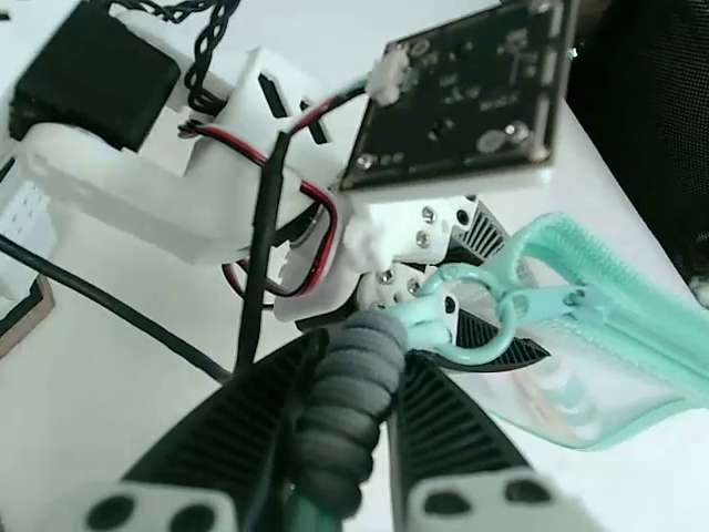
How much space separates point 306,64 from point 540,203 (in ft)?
0.809

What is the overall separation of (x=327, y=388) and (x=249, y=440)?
2.0cm

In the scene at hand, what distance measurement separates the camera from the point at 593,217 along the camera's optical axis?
0.500 meters

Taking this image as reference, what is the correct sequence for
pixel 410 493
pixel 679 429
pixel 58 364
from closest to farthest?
pixel 410 493 < pixel 58 364 < pixel 679 429

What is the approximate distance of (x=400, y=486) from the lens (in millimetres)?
81

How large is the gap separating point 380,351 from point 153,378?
220mm

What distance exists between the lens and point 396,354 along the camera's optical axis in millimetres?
115

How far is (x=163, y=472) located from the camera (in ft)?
0.262

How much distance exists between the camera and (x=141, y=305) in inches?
11.75

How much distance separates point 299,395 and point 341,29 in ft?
1.360

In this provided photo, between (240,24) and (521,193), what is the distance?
11.14 inches

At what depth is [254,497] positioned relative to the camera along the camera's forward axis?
0.260 feet

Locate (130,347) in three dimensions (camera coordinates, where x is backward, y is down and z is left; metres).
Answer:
(-0.290, 0.047, 0.136)

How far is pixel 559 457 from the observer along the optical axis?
1.262 feet

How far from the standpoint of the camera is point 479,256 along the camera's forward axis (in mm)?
193

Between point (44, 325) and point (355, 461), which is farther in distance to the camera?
point (44, 325)

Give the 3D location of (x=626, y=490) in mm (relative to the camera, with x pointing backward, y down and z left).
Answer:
(-402, 180, -208)

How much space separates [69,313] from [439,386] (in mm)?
252

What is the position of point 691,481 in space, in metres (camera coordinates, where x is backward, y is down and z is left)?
(-0.434, 0.187, -0.283)

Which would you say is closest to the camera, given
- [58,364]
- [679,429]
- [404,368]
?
[404,368]

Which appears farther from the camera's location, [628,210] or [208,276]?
[628,210]

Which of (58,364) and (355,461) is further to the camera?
(58,364)

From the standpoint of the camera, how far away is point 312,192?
153mm
